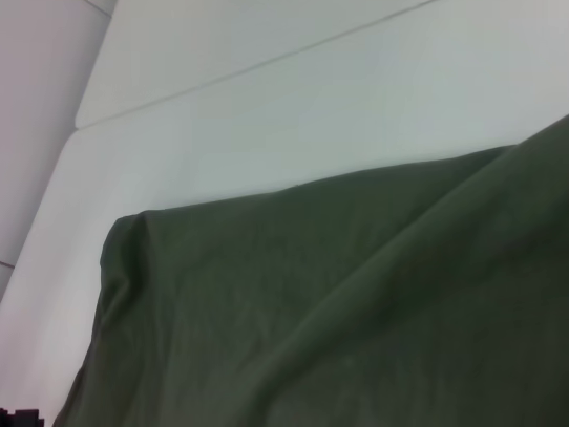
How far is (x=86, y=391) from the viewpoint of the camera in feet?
1.793

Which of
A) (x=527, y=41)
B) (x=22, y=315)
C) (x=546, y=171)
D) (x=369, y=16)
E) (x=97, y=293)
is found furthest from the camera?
(x=22, y=315)

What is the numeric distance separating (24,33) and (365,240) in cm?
70.5

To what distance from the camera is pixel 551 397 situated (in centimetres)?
27.0

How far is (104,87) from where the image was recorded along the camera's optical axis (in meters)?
0.866

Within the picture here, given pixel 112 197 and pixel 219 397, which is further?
pixel 112 197

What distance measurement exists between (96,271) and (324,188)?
33.3 centimetres

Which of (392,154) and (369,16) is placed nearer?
(392,154)

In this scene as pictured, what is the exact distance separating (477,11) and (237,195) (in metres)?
0.233

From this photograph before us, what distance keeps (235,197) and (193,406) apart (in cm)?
16.3

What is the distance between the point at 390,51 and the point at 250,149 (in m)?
0.148

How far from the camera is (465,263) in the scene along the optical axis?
327 millimetres

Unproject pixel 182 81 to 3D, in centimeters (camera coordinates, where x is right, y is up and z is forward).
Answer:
(-11.1, 14.3, 69.3)

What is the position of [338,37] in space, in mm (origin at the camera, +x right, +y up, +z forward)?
(44, 143, 513)

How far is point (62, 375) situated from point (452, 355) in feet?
1.456

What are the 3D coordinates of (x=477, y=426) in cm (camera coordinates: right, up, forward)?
(8.7, -9.6, 28.7)

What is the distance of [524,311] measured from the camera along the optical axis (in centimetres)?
29.4

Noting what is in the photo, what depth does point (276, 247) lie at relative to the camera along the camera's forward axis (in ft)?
1.453

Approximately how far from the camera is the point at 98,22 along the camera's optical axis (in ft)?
3.172

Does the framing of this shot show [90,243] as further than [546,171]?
Yes

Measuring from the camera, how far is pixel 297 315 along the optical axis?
40.2cm

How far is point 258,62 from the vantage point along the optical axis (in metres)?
0.587

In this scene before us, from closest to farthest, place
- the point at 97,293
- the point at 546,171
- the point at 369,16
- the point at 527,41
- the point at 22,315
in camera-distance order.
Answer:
the point at 546,171
the point at 527,41
the point at 369,16
the point at 97,293
the point at 22,315
